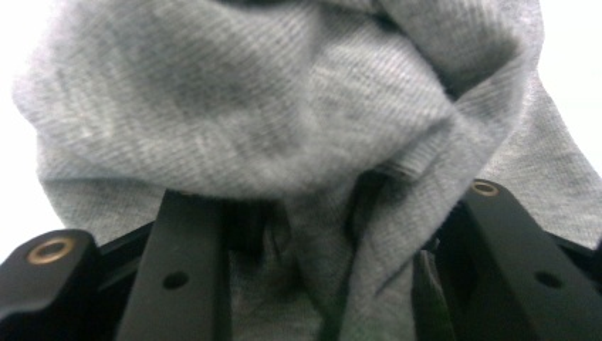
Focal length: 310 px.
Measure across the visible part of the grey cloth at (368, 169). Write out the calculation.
Physical span ≈ 19.0 cm
Edges: (39, 169), (591, 169)
Span in pixels = 591 - 39 = 552 px
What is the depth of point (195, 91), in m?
0.066
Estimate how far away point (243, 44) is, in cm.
6.1
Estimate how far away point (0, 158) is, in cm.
11.9
